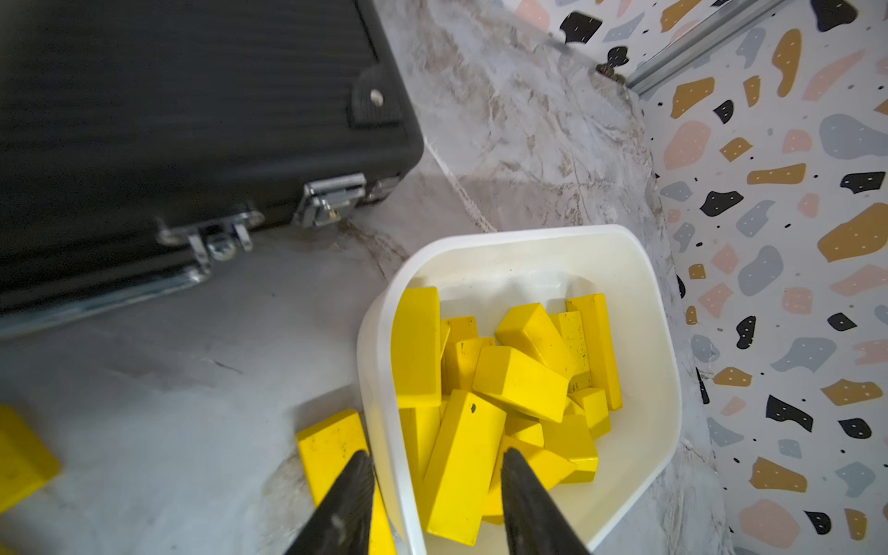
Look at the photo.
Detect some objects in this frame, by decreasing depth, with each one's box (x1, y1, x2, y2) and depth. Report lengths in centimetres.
yellow block: [566, 294, 623, 411], 26.3 cm
yellow block: [550, 312, 591, 393], 26.2 cm
yellow block: [569, 388, 611, 440], 24.0 cm
white plastic bin: [357, 225, 681, 555], 23.4 cm
yellow block: [495, 303, 579, 380], 21.5 cm
yellow block: [541, 415, 598, 483], 20.5 cm
yellow block: [444, 316, 479, 343], 19.7 cm
yellow block: [504, 413, 544, 447], 19.0 cm
yellow block: [442, 337, 496, 393], 17.9 cm
yellow block: [483, 436, 577, 516], 17.7 cm
yellow block: [473, 346, 568, 422], 16.3 cm
yellow block: [391, 287, 441, 408], 16.1 cm
yellow block: [399, 407, 441, 491], 15.4 cm
yellow block: [296, 409, 396, 555], 14.9 cm
yellow block: [418, 390, 506, 545], 14.5 cm

